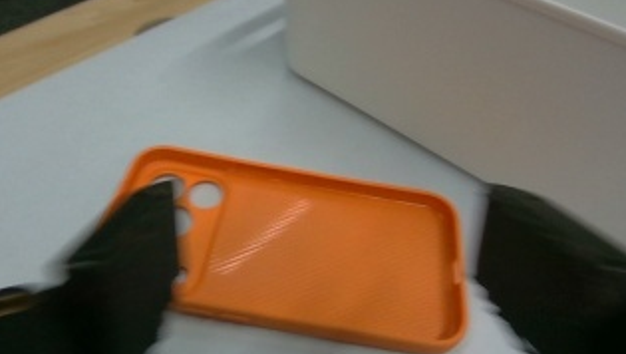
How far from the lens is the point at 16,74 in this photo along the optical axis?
11.14 inches

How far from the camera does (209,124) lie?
0.237 m

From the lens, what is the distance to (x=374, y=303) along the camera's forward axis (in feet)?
0.584

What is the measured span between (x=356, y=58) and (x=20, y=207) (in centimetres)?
17.8

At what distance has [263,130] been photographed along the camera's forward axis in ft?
0.779

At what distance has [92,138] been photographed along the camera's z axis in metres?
0.224

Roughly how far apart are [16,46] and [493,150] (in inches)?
12.70

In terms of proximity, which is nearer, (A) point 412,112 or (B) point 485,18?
(B) point 485,18

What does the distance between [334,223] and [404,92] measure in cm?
7.4

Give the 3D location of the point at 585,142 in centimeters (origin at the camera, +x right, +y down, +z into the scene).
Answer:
(10.6, -1.3, 17.4)

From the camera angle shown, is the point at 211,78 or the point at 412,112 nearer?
the point at 412,112

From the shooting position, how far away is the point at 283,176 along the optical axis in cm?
21.0

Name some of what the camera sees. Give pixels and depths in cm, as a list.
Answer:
- orange phone case (307, 259): 18.8 cm

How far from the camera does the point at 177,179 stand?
209 mm

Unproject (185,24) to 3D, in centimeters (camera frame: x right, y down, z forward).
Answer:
(-8.8, -10.5, 29.8)

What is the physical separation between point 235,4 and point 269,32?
4.4cm

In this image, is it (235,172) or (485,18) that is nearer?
(485,18)

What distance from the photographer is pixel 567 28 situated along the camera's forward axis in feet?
0.506
